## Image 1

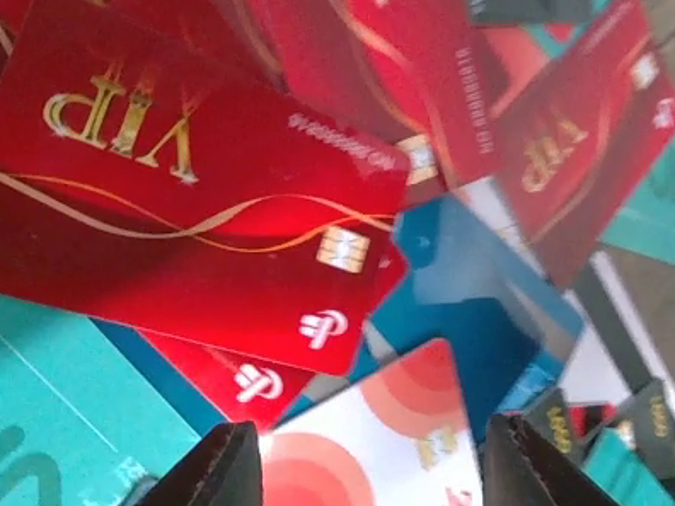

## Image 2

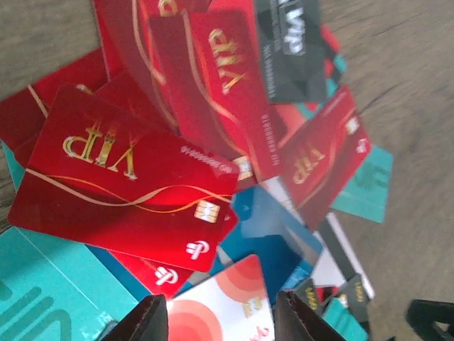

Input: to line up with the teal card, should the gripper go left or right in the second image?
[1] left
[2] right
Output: 2
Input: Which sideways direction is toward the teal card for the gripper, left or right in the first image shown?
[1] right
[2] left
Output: 1
